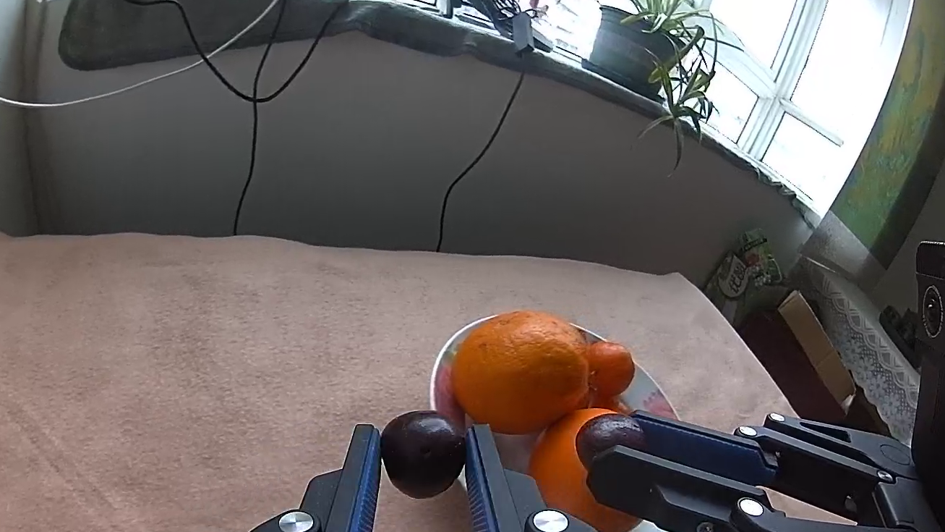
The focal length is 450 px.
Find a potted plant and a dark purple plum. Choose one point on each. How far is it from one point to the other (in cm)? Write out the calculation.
Potted plant: pixel (656, 31), depth ~ 41.8 cm
Dark purple plum: pixel (424, 454), depth ~ 11.4 cm
Difference across the image ~ 50.4 cm
Depth difference = 41.8 - 11.4 = 30.4 cm
Total distance = sqrt(difference across the image**2 + depth difference**2) = sqrt(50.4**2 + 30.4**2) = 58.9 cm
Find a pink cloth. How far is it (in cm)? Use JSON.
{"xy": [142, 364], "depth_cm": 21.7}
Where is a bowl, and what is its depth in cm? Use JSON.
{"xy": [441, 370], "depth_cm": 24.2}
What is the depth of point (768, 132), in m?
1.462
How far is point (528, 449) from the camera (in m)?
0.238
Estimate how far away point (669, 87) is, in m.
0.403
